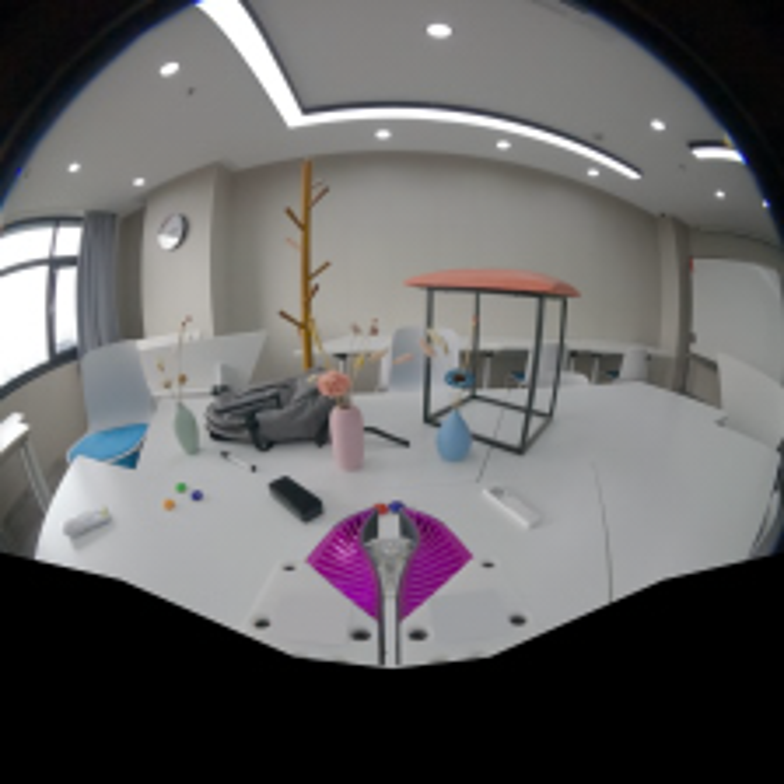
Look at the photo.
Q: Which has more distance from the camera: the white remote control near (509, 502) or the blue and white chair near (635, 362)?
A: The blue and white chair.
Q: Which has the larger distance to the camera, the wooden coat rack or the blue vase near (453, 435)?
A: The wooden coat rack.
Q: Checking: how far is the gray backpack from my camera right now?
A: 874 mm.
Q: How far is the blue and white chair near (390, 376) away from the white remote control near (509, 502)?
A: 1407 mm.
